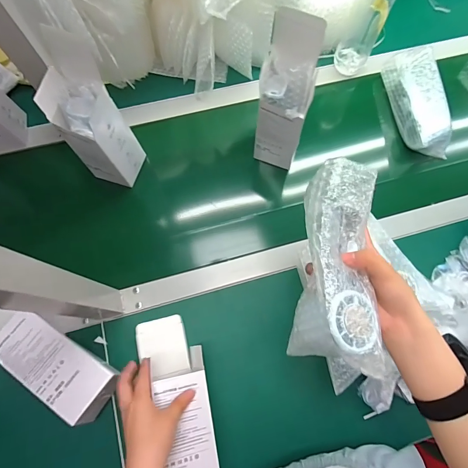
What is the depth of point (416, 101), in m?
0.59
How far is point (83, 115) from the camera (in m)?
0.46
